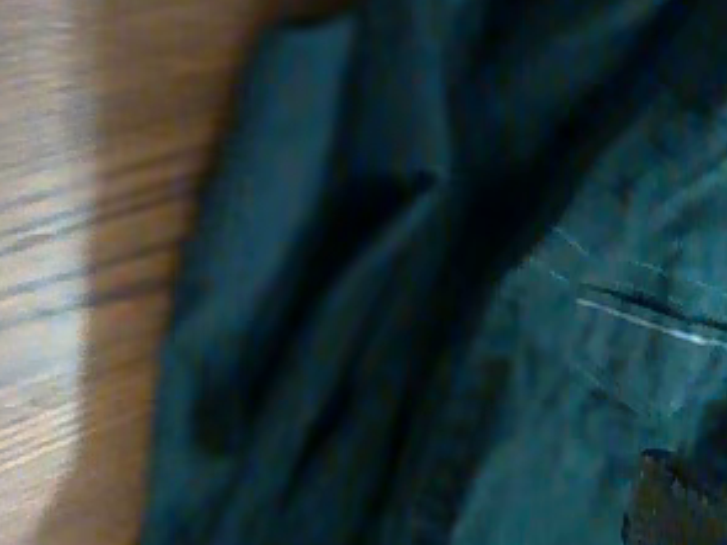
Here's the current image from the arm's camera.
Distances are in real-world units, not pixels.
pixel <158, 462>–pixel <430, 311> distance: 3.0 inches.
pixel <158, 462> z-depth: 7.2 inches.
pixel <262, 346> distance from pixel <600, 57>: 4.1 inches.
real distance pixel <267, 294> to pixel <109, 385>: 1.6 inches.
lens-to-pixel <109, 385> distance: 6.7 inches.
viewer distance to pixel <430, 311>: 8.2 inches.
